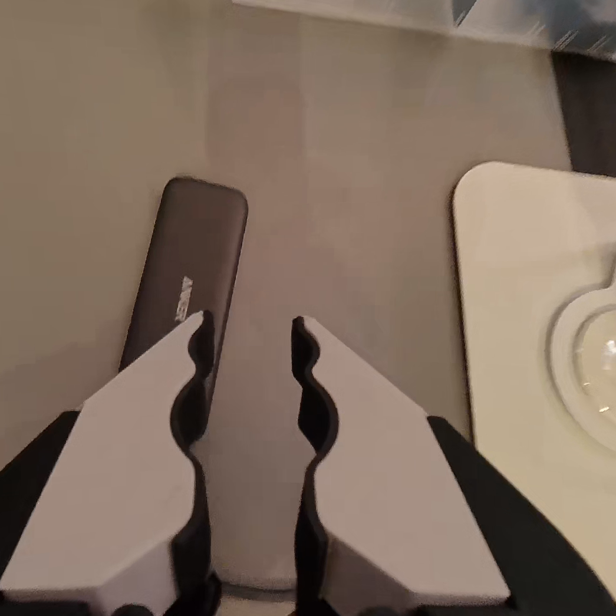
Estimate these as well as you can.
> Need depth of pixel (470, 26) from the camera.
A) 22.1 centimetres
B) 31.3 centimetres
B
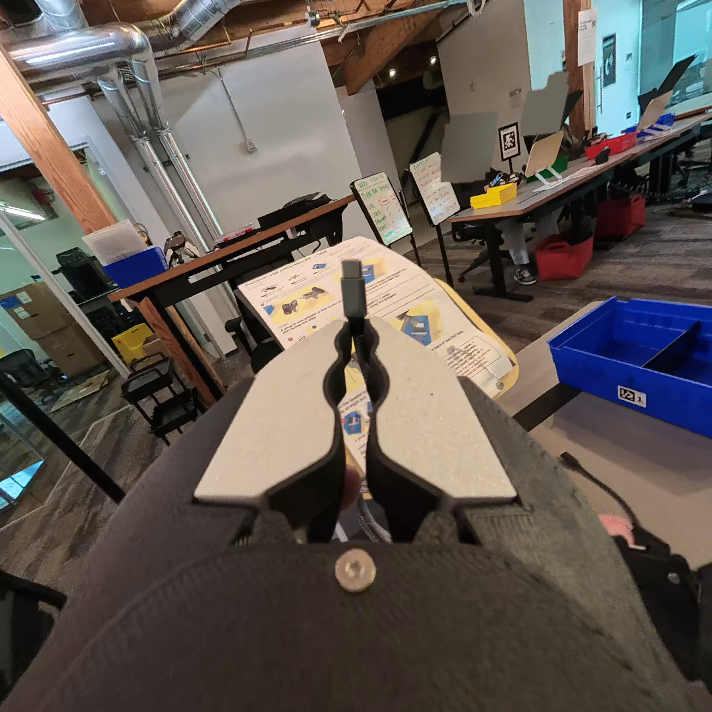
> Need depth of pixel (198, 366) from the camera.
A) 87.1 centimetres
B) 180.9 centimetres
B
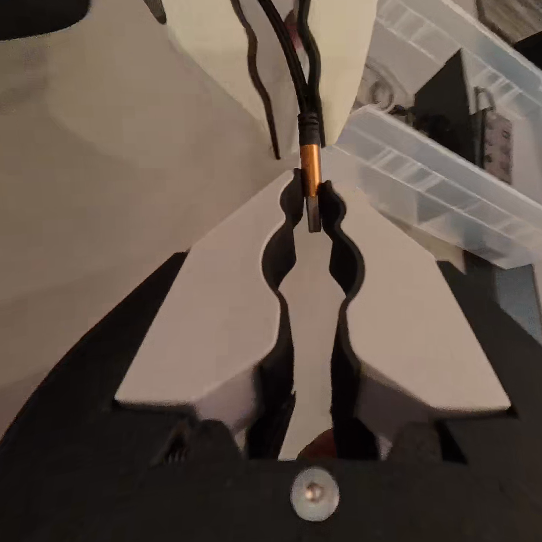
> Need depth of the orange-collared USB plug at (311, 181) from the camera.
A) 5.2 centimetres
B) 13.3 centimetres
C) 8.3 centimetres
B
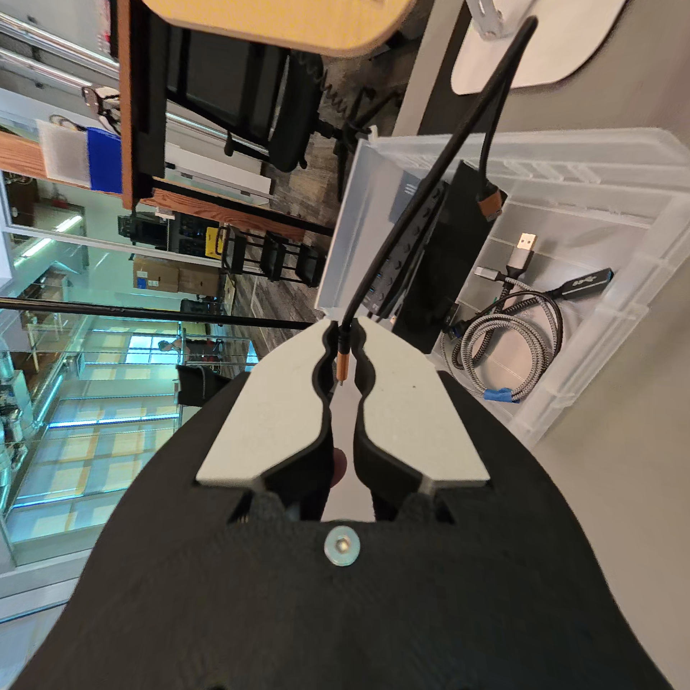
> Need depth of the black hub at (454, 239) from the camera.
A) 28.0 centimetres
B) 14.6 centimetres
A
